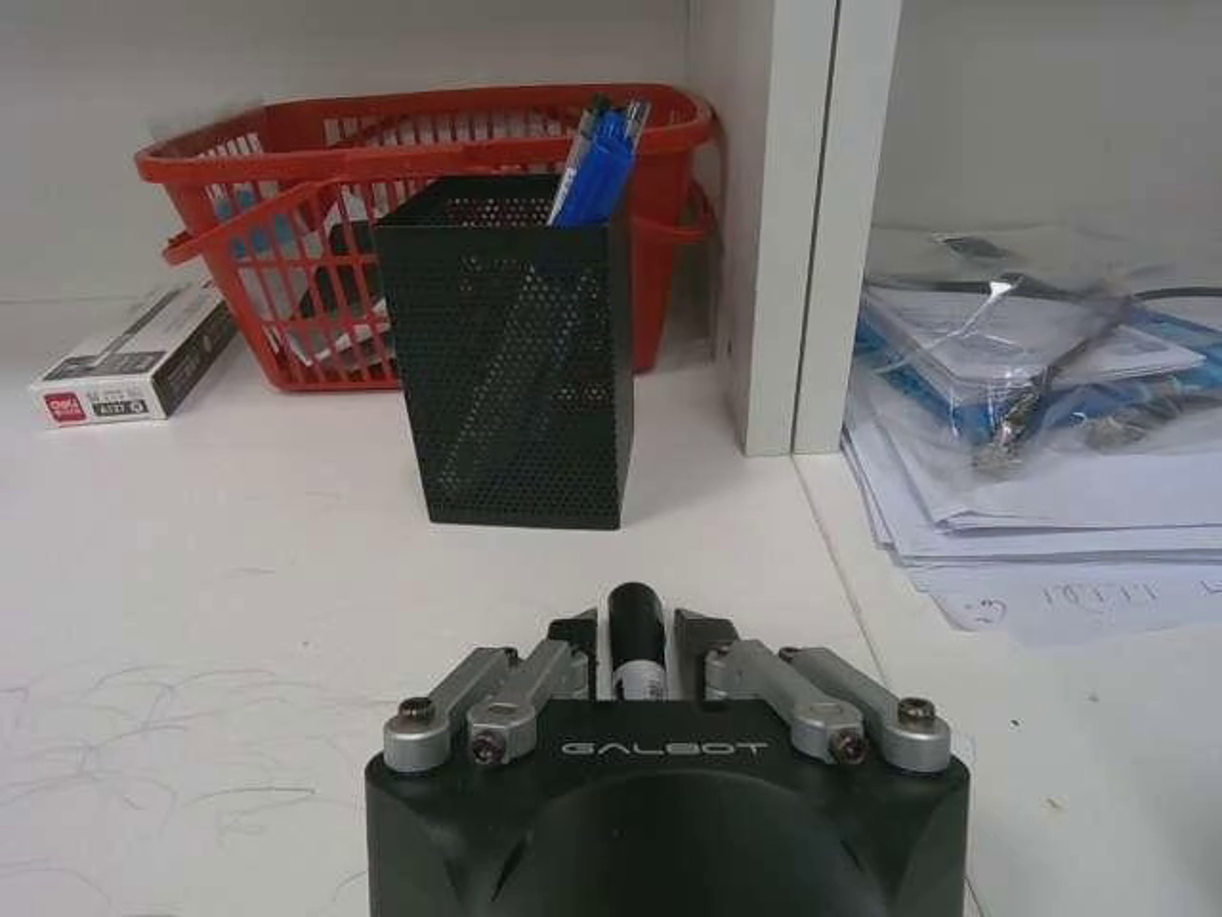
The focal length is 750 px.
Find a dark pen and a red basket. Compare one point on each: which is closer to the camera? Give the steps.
Dark pen: pixel (634, 640), depth ≈ 20.8 cm
Red basket: pixel (251, 182), depth ≈ 29.6 cm
Comparison: 20.8 < 29.6
Answer: dark pen
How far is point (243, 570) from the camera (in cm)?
26.3
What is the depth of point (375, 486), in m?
0.303
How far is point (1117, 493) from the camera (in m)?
0.257
